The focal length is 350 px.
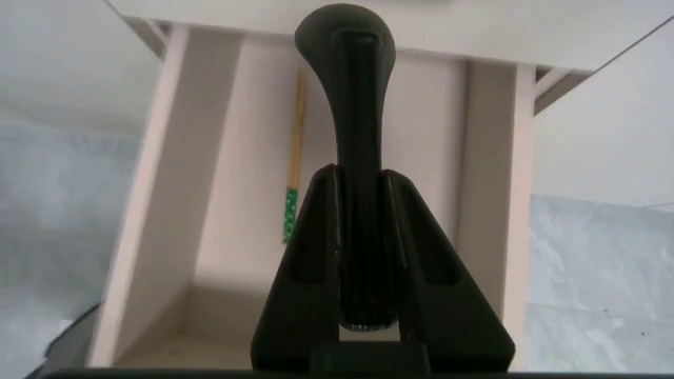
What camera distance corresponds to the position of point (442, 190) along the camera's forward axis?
1.450 ft

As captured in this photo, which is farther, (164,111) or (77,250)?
(77,250)

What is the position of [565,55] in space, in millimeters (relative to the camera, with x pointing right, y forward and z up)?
(207, 304, 120)

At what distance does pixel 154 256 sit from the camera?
32.7 cm

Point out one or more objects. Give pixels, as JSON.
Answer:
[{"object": "black utensil", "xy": [348, 63]}]

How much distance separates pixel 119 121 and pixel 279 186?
0.390 m

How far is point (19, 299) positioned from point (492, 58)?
1129mm

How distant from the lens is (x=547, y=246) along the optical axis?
784 millimetres

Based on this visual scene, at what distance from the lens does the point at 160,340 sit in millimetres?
358

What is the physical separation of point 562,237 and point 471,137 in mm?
530

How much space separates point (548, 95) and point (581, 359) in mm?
708

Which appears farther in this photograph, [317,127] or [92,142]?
[92,142]

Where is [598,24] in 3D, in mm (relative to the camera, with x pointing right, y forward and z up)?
(208, 266, 129)

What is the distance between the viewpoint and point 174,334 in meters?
0.386

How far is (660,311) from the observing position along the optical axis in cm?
77.1

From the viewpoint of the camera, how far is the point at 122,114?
575 mm

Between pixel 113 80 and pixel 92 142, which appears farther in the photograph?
pixel 92 142

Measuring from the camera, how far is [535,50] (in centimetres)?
30.0
